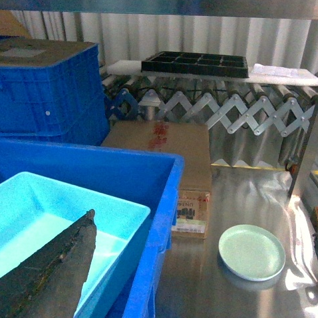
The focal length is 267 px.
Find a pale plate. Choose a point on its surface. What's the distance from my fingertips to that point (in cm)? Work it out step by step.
Where the fingertips would meet: at (202, 224), depth ≈ 10.1 cm
Pale plate: at (253, 251), depth ≈ 77.8 cm
Ahead = object depth - fingertip depth = 77.8 - 10.1 = 67.7 cm
Right of the fingertips ≈ 20.8 cm
Down from the fingertips ≈ 23.2 cm
Straight-line distance = √(ahead² + right² + down²) = √(67.7² + 20.8² + 23.2²) = 74.5 cm
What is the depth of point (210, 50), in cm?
159.9
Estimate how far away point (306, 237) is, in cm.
83.3
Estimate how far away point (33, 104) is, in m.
0.626
